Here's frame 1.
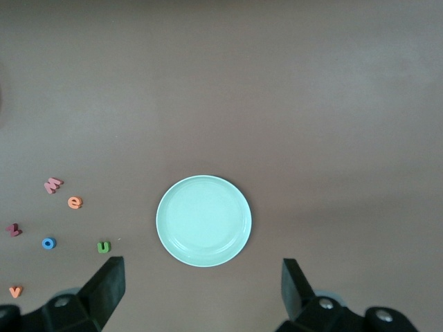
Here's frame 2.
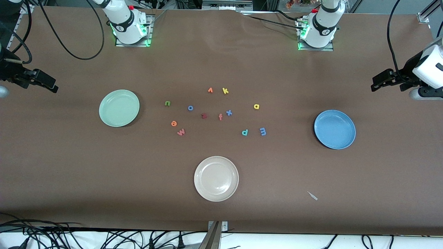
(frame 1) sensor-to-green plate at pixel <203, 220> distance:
57.4 centimetres.
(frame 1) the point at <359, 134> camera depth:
55.6 centimetres.
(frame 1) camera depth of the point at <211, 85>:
54.3 centimetres.
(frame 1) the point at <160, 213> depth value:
55.6 centimetres.
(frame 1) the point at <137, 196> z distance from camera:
57.2 centimetres.
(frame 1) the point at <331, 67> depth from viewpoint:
53.9 centimetres.
